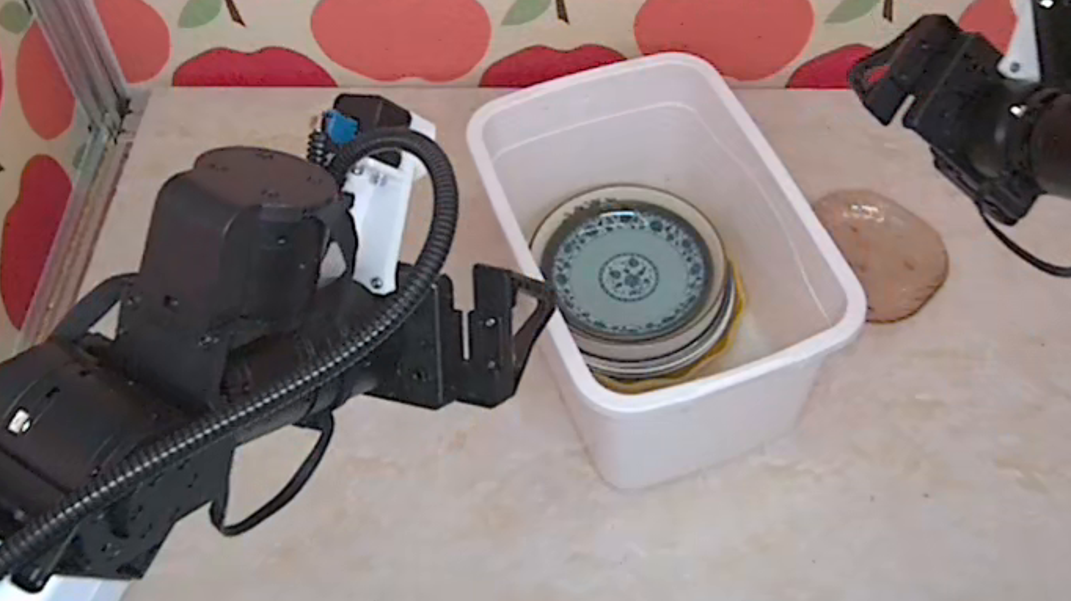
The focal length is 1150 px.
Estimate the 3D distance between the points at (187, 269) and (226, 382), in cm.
5.5
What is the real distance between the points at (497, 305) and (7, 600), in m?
0.237
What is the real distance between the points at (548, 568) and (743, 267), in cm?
32.2
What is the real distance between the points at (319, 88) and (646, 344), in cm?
51.4
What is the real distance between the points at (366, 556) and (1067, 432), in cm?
59.9
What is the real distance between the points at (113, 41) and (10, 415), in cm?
89.7
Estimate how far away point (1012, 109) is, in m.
0.607
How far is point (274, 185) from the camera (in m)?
0.454
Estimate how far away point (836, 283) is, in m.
0.867
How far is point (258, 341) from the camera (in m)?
0.483
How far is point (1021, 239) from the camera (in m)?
1.124
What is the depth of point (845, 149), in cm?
120.2
